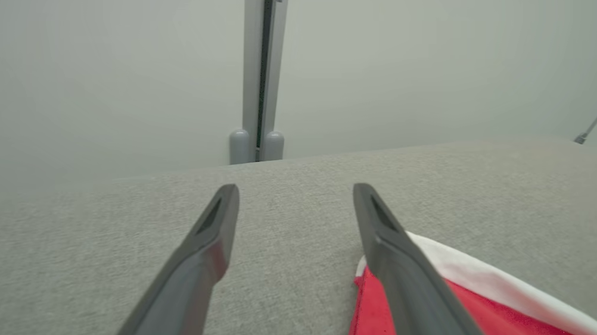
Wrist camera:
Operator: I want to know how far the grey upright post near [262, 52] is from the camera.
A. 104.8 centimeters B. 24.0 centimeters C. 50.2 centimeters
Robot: C. 50.2 centimeters
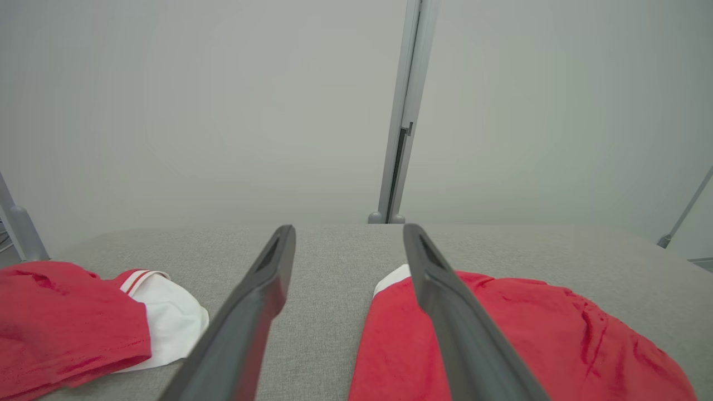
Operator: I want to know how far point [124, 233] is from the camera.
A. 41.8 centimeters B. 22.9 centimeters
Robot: A. 41.8 centimeters
